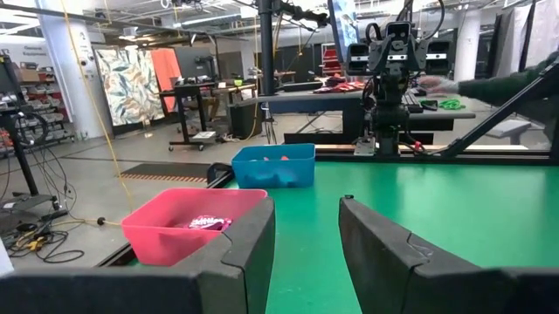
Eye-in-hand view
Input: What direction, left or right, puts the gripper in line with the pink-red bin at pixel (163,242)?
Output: left
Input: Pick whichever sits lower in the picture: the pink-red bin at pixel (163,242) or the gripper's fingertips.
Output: the pink-red bin at pixel (163,242)
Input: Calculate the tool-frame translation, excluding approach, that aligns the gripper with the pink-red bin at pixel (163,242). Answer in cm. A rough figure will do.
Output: 17cm left and 17cm down
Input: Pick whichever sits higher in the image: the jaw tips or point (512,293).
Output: the jaw tips
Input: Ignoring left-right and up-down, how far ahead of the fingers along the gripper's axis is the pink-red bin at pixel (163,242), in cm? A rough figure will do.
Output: ~21cm
